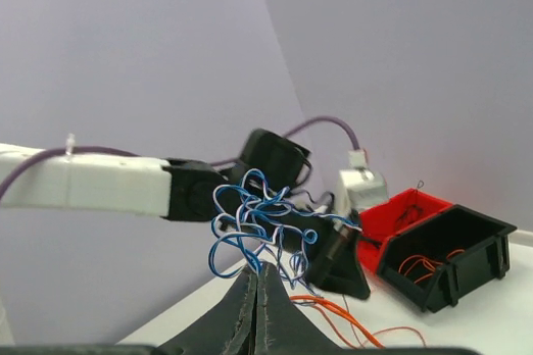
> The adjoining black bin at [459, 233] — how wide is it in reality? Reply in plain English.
Just about 18.3 cm.
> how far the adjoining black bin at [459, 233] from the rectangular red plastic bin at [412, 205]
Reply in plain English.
~12.1 cm
